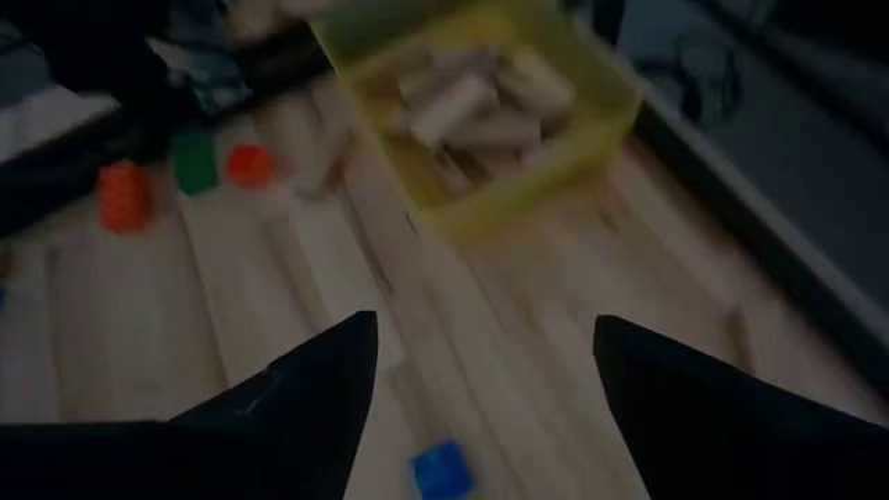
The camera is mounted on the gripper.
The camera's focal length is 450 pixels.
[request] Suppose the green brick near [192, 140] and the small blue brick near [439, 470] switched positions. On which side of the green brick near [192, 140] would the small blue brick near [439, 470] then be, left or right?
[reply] Left
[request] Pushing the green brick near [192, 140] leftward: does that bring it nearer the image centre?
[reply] No
